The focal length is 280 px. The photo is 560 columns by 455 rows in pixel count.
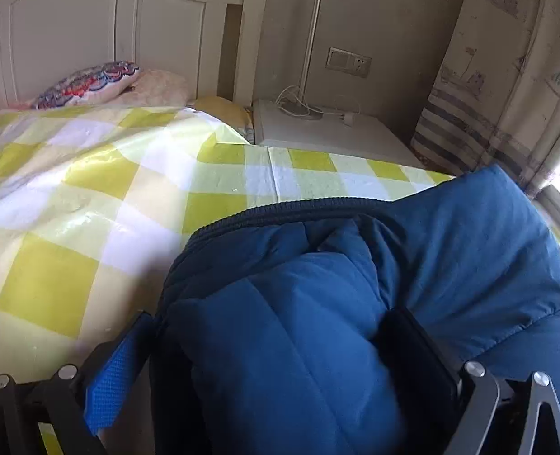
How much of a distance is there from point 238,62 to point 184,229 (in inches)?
33.90

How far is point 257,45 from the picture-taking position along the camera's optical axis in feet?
2.714

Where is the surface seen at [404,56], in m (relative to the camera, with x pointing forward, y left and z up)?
(0.920, -0.523, 0.712)

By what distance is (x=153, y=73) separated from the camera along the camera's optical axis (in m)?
0.778

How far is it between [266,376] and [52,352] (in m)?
0.125

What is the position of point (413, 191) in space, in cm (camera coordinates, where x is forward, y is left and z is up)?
(35.3, -18.5, 5.1)

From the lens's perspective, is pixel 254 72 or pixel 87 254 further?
pixel 254 72

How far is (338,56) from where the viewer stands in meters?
0.921

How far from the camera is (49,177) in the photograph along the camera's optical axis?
0.532ft

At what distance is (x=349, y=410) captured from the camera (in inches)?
2.53

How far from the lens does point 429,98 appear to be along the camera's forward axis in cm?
84.2

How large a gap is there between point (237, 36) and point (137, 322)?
1.010 meters

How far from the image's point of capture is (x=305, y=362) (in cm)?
7.1

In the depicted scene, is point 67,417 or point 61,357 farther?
point 61,357

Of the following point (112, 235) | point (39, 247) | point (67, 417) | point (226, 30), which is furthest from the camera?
point (226, 30)

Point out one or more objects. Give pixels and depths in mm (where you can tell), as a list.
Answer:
- white nightstand [330, 132]: 852 mm
- folded blue padded jacket [474, 263]: 114 mm
- yellow-and-white checked bedspread [58, 209]: 153 mm
- striped curtain [520, 73]
- white headboard [113, 28]: 682 mm

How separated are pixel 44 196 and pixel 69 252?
0.056 metres

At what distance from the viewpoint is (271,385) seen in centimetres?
6.5
